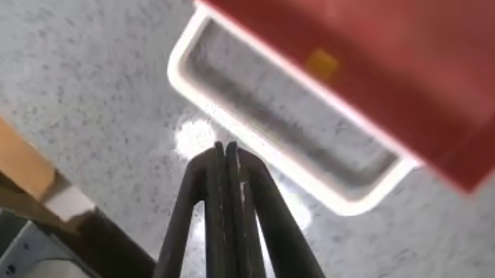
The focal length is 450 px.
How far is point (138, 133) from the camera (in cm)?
32.5
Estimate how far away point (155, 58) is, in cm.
30.8
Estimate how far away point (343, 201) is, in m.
0.266
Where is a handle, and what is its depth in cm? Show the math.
Pixel: (307, 172)
Edge pixels: (181, 34), (385, 195)
Size in pixels = sqrt((385 - 181)**2 + (195 - 34)**2) = 260 px
Physical size ~ 15.0 cm
Distance = focal length * physical size / size in pixels = 450 * 15.0 / 260 = 26.0 cm
